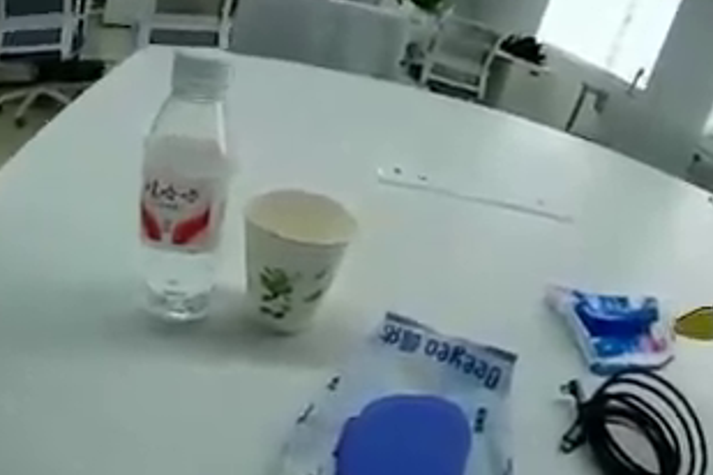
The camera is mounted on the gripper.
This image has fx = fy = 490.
Which is farther away in this picture, the blue tissue pack at <612, 323> or the paper cup at <296, 257>?
=> The blue tissue pack
Could you tell me whether the paper cup at <296, 257> would fit into a gap 1 in wide?
=> No
Length of the paper cup at <296, 257> (longest side)? (in inches) No need to be exact.
=> 4 in
What is the true 3D distance from the paper cup at <296, 257> to the blue tissue pack at <612, 323>? (in inches) No need to be exact.
=> 12 in
